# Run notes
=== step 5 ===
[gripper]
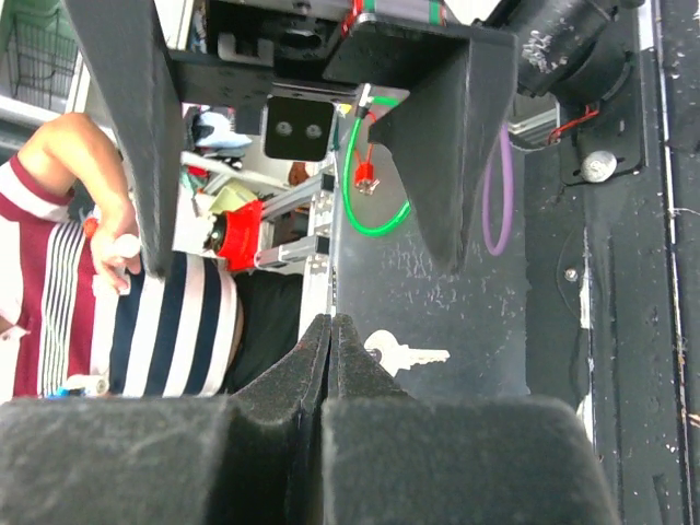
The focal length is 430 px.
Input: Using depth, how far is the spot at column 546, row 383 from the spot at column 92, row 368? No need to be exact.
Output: 31 inches
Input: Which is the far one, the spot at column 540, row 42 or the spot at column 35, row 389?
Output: The spot at column 35, row 389
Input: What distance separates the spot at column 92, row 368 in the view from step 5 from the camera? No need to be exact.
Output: 32 inches
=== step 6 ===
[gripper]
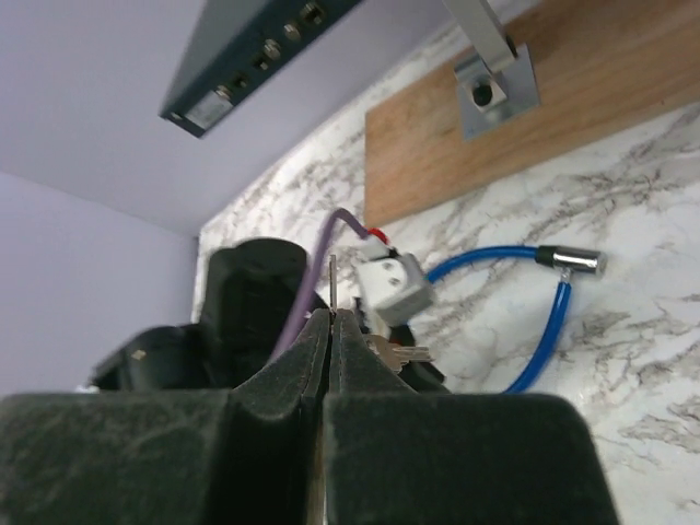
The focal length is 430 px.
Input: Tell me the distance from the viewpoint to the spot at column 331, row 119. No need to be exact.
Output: 32 inches
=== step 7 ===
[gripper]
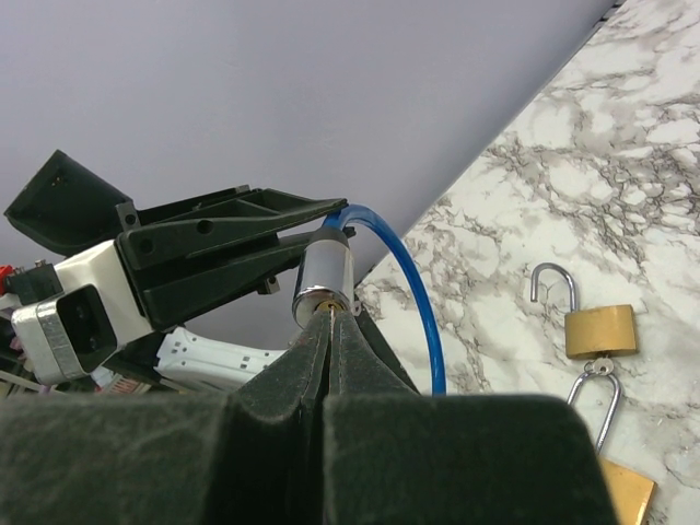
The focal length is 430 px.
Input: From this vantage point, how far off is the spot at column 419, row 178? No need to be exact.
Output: 31 inches
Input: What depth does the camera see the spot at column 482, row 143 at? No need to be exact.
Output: 32 inches
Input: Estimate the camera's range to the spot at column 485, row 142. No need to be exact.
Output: 32 inches
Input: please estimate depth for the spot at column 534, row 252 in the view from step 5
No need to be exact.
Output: 17 inches
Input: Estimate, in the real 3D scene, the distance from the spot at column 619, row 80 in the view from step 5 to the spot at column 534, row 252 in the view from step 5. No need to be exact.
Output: 7 inches
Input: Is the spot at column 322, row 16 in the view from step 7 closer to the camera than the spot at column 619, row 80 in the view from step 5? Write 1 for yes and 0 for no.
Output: 0
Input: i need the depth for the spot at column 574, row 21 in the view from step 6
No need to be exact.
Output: 19 inches
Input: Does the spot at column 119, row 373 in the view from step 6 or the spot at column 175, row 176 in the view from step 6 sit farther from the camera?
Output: The spot at column 175, row 176 in the view from step 6
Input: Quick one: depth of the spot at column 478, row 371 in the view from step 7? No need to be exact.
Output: 21 inches
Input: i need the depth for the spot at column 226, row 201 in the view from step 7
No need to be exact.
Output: 11 inches
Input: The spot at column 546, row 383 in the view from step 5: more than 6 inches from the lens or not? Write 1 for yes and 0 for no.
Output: 1
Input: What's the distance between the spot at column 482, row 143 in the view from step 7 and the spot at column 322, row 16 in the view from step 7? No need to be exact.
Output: 14 inches
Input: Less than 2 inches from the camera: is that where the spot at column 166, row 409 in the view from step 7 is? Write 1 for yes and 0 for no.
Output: 1
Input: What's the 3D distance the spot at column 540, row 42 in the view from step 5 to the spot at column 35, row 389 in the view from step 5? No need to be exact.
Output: 36 inches
